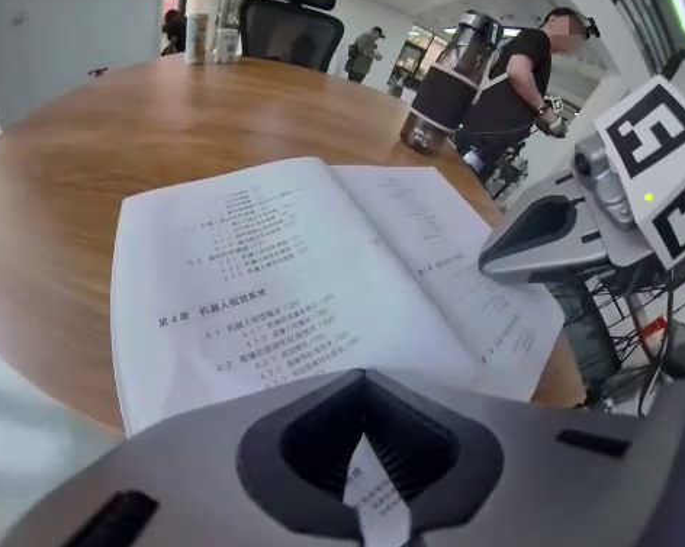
Q: The spot at pixel (x=466, y=359) — depth?
A: ~4.7 inches.
Q: Along the optical axis, what's the offset from the spot at pixel (x=396, y=424) to the spot at pixel (x=334, y=276)?
A: ~2.4 inches.
Q: Tell me the distance from the camera to the spot at pixel (x=206, y=209).
A: ~5.5 inches.
Q: closer one? the spot at pixel (x=388, y=386) / the spot at pixel (x=216, y=214)
A: The spot at pixel (x=388, y=386).
